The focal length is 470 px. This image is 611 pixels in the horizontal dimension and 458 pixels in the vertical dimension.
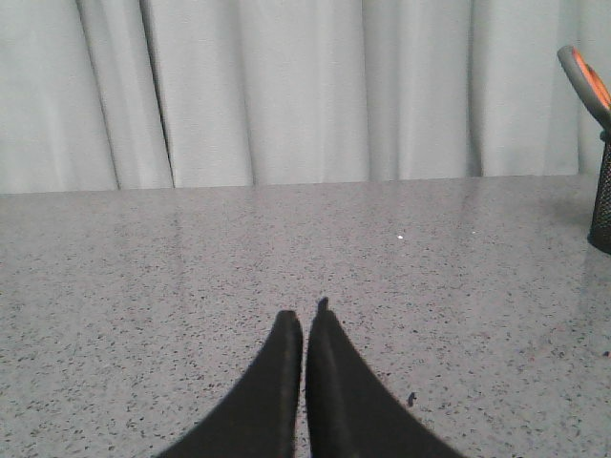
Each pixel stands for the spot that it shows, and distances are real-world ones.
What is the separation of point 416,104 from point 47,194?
505mm

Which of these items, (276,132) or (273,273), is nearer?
(273,273)

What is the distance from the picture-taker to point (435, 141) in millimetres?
635

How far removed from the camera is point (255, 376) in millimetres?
81

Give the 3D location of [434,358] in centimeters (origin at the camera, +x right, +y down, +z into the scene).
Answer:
(7.6, 8.7, 27.8)

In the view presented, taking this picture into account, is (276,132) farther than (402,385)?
Yes

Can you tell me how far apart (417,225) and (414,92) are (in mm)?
210

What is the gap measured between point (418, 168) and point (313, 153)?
0.145m

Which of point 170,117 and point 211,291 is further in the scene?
point 170,117

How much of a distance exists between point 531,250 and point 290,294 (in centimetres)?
21.9

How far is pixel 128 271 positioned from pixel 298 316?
0.334 meters

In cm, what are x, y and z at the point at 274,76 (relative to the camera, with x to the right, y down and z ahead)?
(-4.1, -17.5, 61.7)

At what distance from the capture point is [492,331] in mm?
302

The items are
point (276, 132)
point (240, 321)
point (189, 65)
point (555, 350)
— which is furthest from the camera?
point (276, 132)

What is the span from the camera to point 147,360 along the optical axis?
28.7 cm

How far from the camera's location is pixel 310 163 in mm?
642

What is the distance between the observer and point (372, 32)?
0.604m

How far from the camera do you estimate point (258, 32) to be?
0.605 meters

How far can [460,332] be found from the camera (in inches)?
11.90

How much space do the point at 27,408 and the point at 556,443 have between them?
0.265 m

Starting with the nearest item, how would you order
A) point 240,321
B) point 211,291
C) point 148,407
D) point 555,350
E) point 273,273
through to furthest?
point 148,407 < point 555,350 < point 240,321 < point 211,291 < point 273,273

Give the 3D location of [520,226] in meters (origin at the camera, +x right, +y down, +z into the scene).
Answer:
(0.212, 0.016, 0.469)

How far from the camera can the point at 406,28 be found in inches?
22.79
